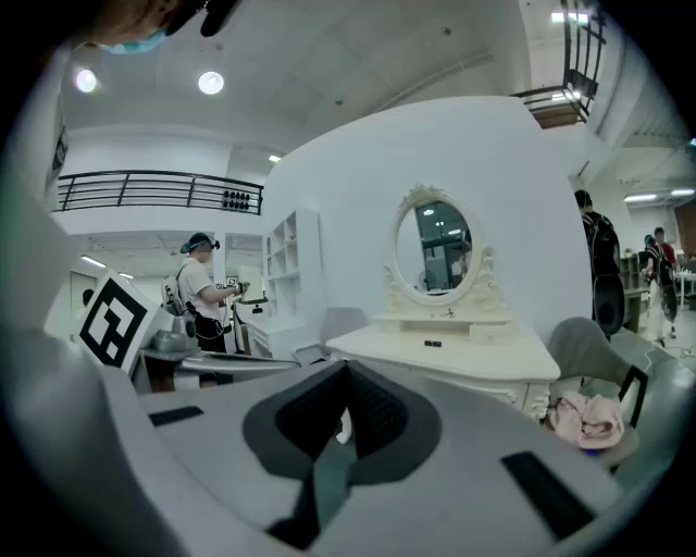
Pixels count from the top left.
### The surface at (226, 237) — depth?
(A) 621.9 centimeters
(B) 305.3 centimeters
B

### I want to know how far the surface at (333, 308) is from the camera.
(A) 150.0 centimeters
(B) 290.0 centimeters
A

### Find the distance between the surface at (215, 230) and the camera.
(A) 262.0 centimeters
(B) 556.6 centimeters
A

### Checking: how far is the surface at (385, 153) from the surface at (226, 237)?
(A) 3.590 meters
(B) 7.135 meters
A

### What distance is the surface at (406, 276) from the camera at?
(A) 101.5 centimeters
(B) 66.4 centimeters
A

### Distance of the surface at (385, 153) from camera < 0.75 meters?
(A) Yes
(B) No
B

